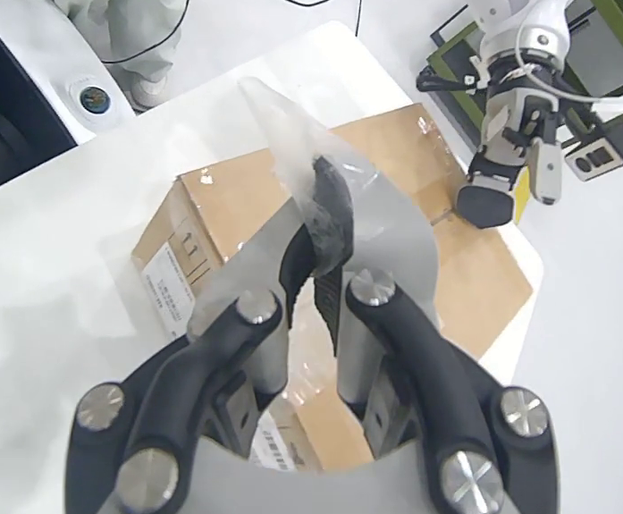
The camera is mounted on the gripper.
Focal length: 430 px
Q: How much distance separates the camera from the spot at pixel column 497, row 56? No need to be exact. Tell me briefly.
A: The spot at pixel column 497, row 56 sits about 14 inches away.
Q: Does the spot at pixel column 30, row 490 fall at a range of less than 20 inches from the camera?
A: Yes
Q: Estimate how far the spot at pixel column 282, row 299 lies from the spot at pixel column 497, row 56 in the physical scene. No need to be exact. Tell me briefly.
A: Close to 15 inches.
